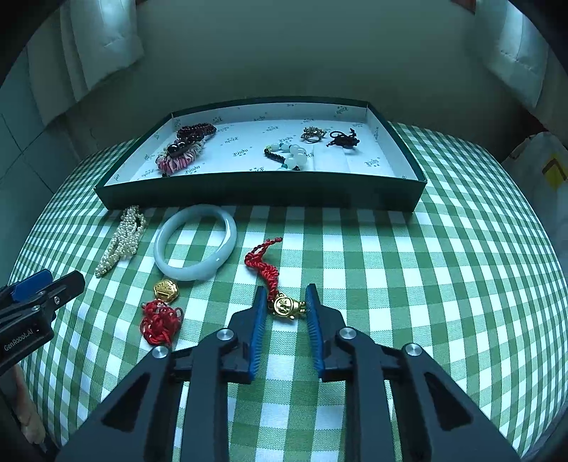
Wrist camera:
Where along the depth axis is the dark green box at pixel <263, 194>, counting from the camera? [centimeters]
17.0 centimeters
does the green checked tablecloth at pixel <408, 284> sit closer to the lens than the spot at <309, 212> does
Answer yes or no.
yes
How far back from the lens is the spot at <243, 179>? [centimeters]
15.7 centimeters
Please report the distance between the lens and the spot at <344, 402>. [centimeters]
8.9 centimeters
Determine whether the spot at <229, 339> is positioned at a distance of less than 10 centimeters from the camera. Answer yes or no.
yes
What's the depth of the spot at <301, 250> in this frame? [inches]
6.0 inches
